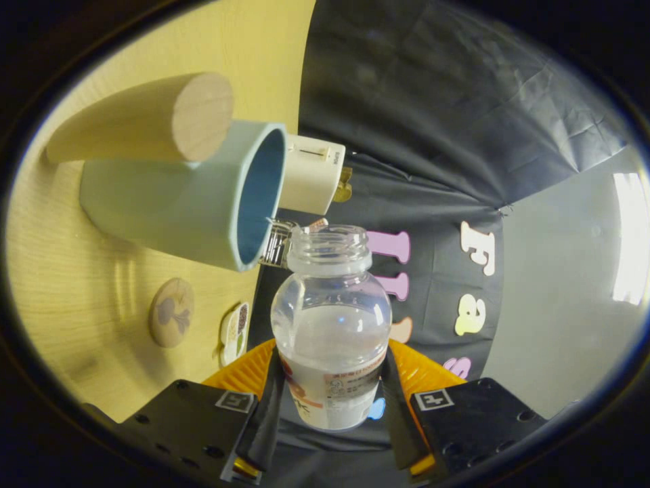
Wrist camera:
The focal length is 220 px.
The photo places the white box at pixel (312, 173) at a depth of 429 millimetres.
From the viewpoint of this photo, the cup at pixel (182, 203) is 57 millimetres away.
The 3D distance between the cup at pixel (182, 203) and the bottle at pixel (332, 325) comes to 80 millimetres.
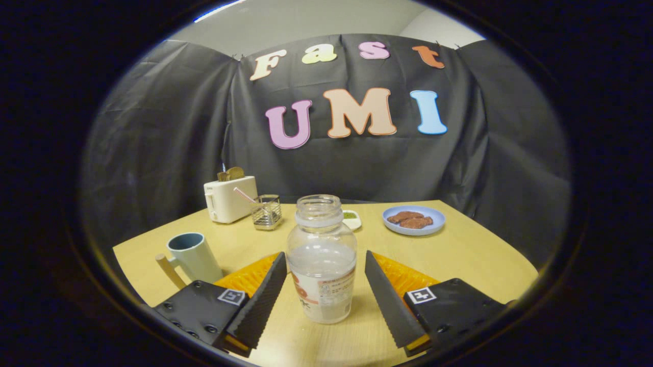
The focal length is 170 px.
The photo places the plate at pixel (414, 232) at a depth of 361 millimetres.
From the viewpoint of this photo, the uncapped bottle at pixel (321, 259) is 118 millimetres away.
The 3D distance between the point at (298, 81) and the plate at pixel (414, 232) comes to 1011 millimetres.
